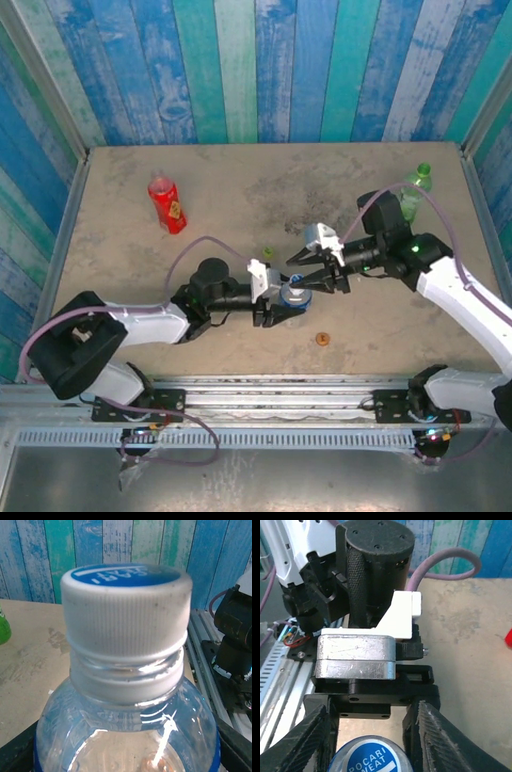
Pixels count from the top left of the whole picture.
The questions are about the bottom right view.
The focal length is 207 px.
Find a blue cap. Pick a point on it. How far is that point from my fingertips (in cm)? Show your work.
Where the fingertips would meet: at (374, 714), depth: about 9.6 cm
Blue cap: at (371, 762), depth: about 10.1 cm
Forward = object depth - fingertip depth = 10.1 - 9.6 = 0.5 cm
Right of the fingertips: about -0.1 cm
Down from the fingertips: about 2.5 cm
Distance = sqrt(forward^2 + right^2 + down^2) = sqrt(0.5^2 + (-0.1)^2 + 2.5^2) = 2.6 cm
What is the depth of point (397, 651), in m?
0.113
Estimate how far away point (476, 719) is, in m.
0.341
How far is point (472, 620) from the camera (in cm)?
50.5
